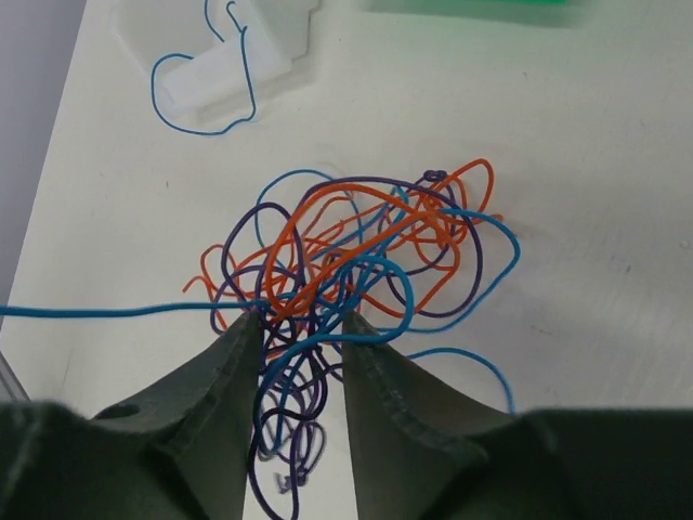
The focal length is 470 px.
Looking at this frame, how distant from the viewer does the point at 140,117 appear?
1.347 feet

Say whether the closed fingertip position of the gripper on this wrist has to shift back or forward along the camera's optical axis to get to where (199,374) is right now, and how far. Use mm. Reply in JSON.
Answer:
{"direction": "back", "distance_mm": 59}

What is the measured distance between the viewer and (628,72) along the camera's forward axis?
18.8 centimetres

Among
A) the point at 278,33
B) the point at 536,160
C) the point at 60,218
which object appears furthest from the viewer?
the point at 60,218

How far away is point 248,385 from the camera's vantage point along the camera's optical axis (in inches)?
3.96

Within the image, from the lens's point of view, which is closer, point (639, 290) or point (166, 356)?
point (639, 290)

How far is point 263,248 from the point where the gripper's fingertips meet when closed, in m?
0.149

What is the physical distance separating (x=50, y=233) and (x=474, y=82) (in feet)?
1.601

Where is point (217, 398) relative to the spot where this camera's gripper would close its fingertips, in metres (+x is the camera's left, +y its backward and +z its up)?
(0.008, 0.071, -0.004)

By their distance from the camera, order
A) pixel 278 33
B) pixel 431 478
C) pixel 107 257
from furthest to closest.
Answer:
1. pixel 107 257
2. pixel 278 33
3. pixel 431 478

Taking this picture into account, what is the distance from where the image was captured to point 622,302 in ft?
0.586

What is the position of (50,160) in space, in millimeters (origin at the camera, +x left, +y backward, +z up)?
(357, -532, 120)

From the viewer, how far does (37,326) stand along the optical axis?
1.617 feet

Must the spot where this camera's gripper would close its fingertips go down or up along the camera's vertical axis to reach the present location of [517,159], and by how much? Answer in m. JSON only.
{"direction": "up", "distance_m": 0.062}

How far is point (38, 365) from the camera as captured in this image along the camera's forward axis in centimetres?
47.9

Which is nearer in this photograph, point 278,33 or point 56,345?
point 278,33

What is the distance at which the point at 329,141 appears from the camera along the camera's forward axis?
27.2cm

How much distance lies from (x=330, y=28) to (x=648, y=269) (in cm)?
21.5

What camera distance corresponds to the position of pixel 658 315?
17.2 cm

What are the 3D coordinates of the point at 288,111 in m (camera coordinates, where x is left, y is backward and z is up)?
(0.037, -0.295, 0.095)

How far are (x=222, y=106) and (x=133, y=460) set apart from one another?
0.330 m

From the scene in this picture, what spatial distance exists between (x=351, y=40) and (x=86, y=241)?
0.332m

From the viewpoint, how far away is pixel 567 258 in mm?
191

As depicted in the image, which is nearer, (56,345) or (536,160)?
(536,160)

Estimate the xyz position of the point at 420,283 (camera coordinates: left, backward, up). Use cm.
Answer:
(-3.5, -22.6, -1.1)

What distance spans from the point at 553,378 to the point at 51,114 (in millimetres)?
654

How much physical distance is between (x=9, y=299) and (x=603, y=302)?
0.718 m
